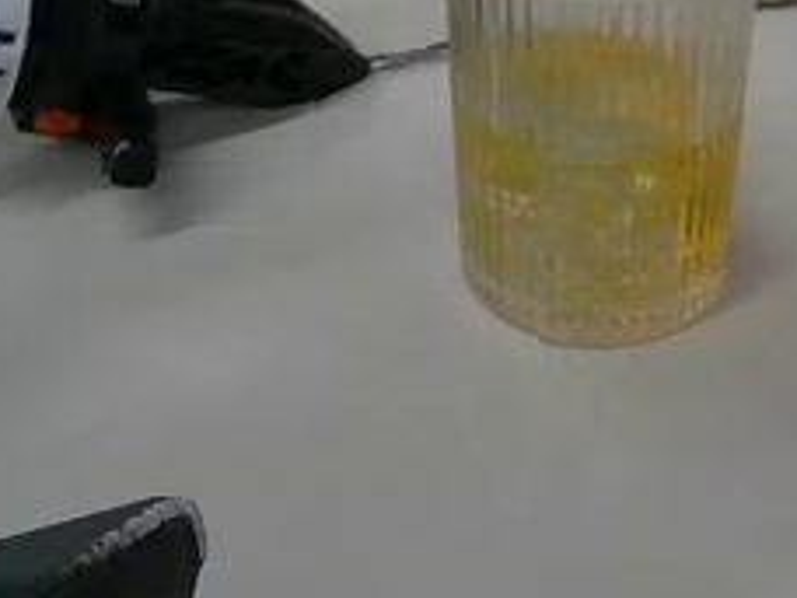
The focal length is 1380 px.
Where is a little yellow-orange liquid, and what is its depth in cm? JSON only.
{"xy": [596, 152], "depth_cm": 30.2}
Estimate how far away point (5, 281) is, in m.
0.35
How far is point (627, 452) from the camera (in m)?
0.31
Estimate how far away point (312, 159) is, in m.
0.39
